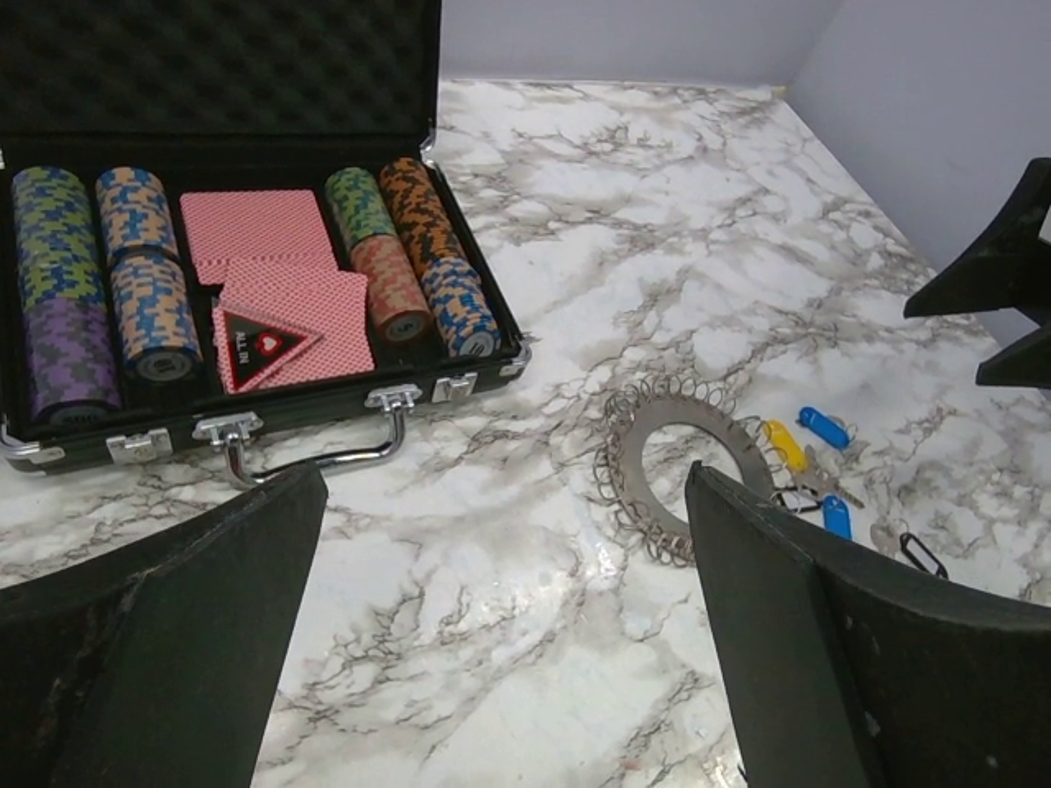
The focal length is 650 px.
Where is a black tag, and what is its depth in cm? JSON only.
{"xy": [257, 345], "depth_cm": 39.8}
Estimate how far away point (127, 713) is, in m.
0.078
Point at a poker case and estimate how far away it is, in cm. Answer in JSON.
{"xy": [209, 94], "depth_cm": 43.8}
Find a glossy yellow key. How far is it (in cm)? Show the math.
Position in the image: (785, 447)
Edge pixels: (769, 420), (802, 469)
Size in pixels = √((802 − 769)² + (469 − 420)²) = 59 px
Actual size ≈ 4.7 cm
Depth = focal length × actual size / size in pixels = 650 × 4.7 / 59 = 51.8 cm
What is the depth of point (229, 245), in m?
0.426
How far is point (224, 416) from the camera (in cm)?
35.1
